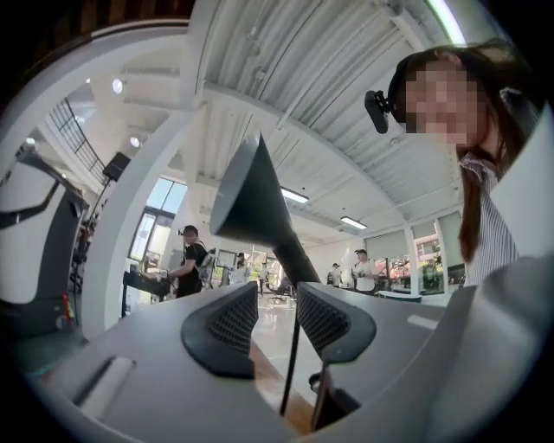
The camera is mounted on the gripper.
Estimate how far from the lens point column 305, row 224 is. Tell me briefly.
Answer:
Looks like 15.0 feet.
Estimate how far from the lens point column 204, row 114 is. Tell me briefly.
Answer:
Looks like 4.4 feet.
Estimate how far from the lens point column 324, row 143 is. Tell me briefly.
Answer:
Looks like 5.1 feet.
